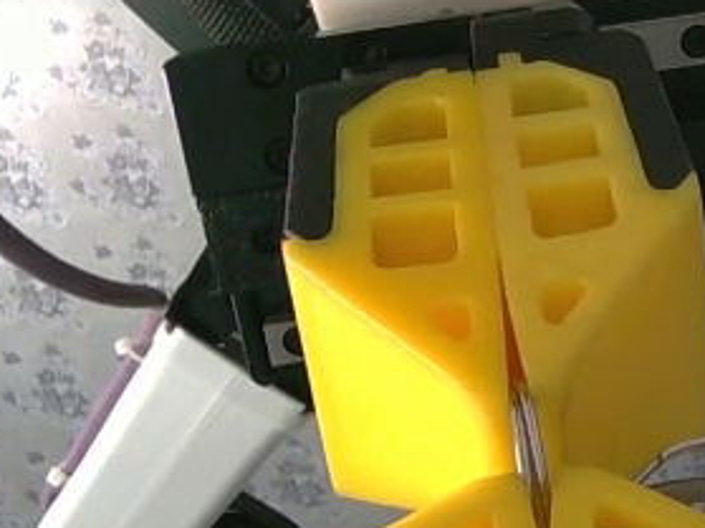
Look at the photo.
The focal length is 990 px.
Operator: closer one? the spot at pixel (668, 296) / the spot at pixel (688, 8)
A: the spot at pixel (688, 8)
B: the spot at pixel (668, 296)
Robot: B
Operator: I'm wondering how far the spot at pixel (688, 8) is from the spot at pixel (440, 195).
A: 20.9 centimetres
B: 7.5 centimetres
C: 12.6 centimetres
Robot: B
Operator: Length of the straight line joining the spot at pixel (554, 130) and the spot at pixel (615, 360)?
A: 7.5 centimetres
B: 3.6 centimetres
Robot: B
Operator: 6 centimetres — is the spot at pixel (615, 360) closer than that to the camera?
A: Yes
B: No
Robot: B
Operator: Find the depth of the spot at pixel (554, 130).
A: 12.6 centimetres
B: 7.6 centimetres
Robot: A
Operator: I'm trying to figure out if the spot at pixel (440, 195) or the spot at pixel (296, 87) is closer to the camera. Which?
A: the spot at pixel (440, 195)
B: the spot at pixel (296, 87)
Robot: A
Operator: What is the depth value of the spot at pixel (521, 463)?
A: 5.3 centimetres
B: 9.8 centimetres
Robot: B
Operator: How much distance lies between the spot at pixel (521, 463) and the spot at pixel (296, 87), point to point?
A: 4.2 centimetres
B: 1.0 centimetres
C: 8.9 centimetres
D: 2.0 centimetres
Robot: C
